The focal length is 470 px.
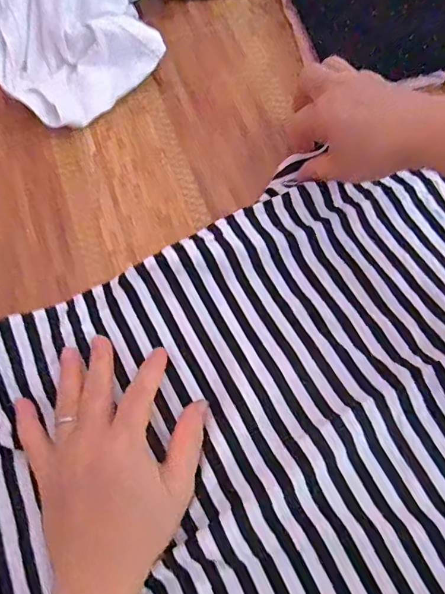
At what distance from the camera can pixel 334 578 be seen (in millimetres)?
282

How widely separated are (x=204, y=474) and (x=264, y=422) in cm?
5.2

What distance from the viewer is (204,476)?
0.994 ft

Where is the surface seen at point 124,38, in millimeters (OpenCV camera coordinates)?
(-89, -235, 425)

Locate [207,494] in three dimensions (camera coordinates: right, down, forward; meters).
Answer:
(-0.009, 0.126, 0.299)

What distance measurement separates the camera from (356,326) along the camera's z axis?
344mm

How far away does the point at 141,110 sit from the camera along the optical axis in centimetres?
43.9

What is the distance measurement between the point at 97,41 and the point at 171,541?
414mm

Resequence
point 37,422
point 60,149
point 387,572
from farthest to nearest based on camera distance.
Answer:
point 60,149 → point 37,422 → point 387,572

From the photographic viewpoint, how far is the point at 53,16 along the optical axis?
16.44 inches

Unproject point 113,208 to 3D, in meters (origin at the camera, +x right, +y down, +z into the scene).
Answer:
(-0.093, -0.076, 0.401)

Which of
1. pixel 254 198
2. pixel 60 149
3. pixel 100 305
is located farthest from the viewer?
pixel 60 149

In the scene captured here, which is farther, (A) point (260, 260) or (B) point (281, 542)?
(A) point (260, 260)

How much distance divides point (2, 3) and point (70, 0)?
0.061 metres

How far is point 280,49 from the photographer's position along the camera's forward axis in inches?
18.27

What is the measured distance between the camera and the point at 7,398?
0.325 metres

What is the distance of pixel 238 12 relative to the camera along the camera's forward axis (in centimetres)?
49.4

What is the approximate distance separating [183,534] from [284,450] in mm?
82

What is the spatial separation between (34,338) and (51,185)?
0.486 ft

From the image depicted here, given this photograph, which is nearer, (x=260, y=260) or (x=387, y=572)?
(x=387, y=572)

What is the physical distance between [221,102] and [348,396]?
0.292m

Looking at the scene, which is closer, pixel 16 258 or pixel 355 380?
pixel 355 380

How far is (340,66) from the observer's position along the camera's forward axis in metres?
0.347
